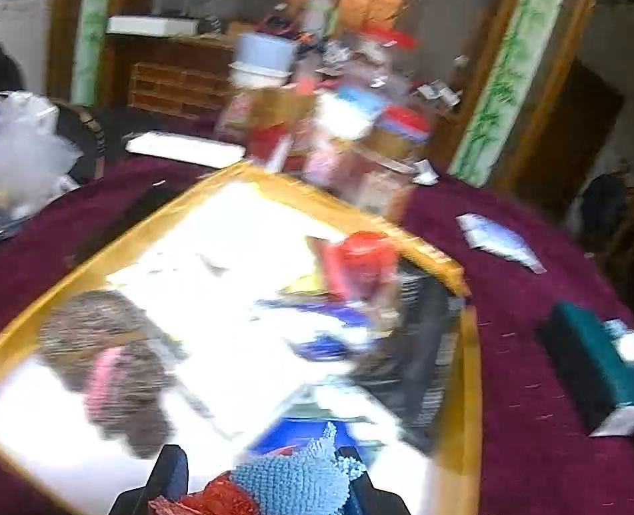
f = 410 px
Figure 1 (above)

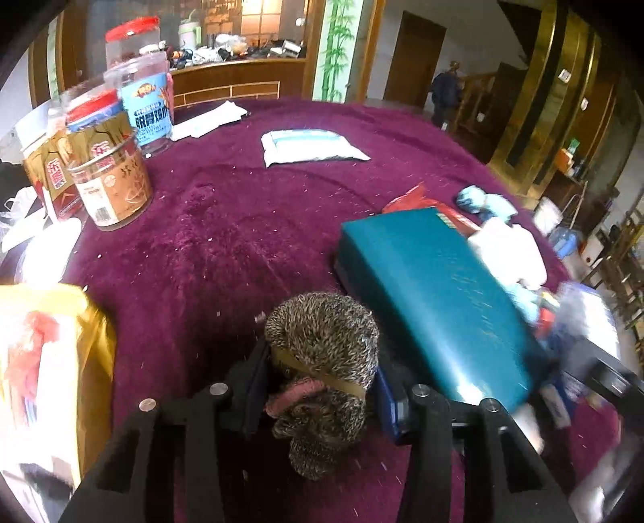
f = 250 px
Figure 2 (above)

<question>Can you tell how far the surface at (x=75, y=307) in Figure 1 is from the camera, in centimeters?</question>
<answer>Somewhere near 16 cm.</answer>
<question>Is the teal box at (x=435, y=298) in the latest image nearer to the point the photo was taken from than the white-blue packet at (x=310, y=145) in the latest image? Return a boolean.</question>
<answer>True</answer>
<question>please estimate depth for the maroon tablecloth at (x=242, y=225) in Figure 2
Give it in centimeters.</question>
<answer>I'd estimate 20 cm.</answer>
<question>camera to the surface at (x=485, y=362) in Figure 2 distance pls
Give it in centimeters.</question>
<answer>It's about 10 cm away.</answer>
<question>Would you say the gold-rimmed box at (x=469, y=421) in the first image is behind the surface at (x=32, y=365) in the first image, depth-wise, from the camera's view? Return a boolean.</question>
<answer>True</answer>
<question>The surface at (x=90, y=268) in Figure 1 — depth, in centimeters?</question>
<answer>Around 20 cm.</answer>
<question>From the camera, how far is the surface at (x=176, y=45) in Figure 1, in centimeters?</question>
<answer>I'd estimate 119 cm.</answer>
